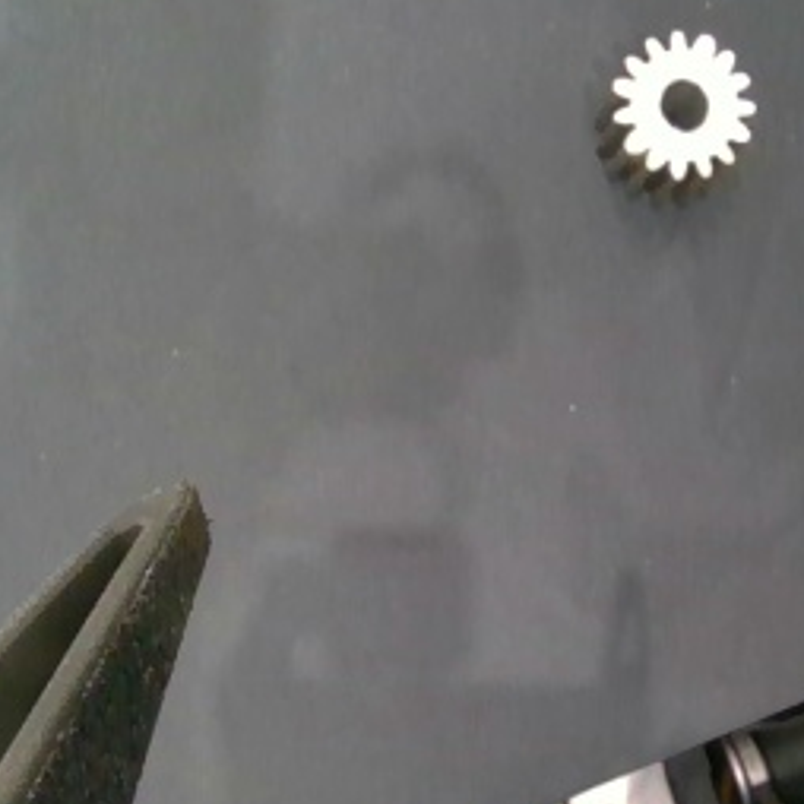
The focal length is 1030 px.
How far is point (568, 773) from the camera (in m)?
0.331
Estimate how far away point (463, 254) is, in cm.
31.6
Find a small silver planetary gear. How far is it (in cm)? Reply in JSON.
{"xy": [678, 131], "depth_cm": 29.8}
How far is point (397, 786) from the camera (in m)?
0.323
